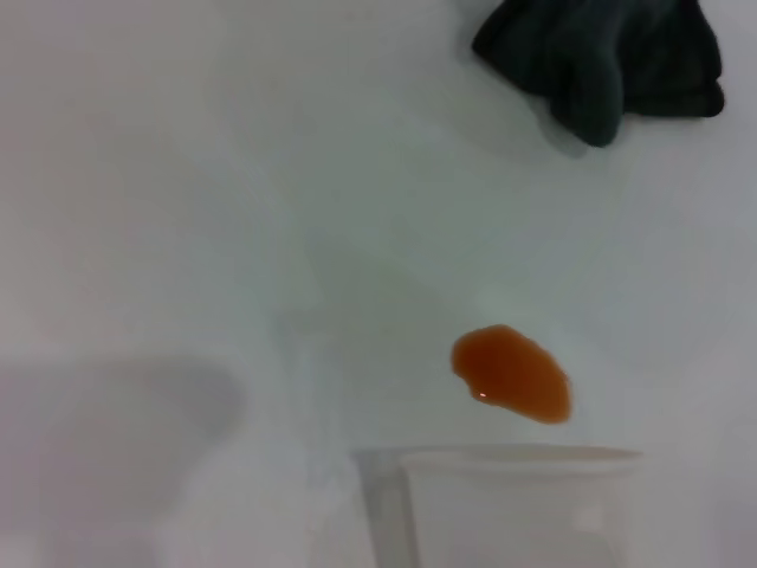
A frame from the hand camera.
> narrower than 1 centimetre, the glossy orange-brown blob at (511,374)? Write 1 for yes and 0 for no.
0
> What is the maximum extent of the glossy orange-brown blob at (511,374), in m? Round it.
0.05
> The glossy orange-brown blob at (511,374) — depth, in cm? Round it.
27
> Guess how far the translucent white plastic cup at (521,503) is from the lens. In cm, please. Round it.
26
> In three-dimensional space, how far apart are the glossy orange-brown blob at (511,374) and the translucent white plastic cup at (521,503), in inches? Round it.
2
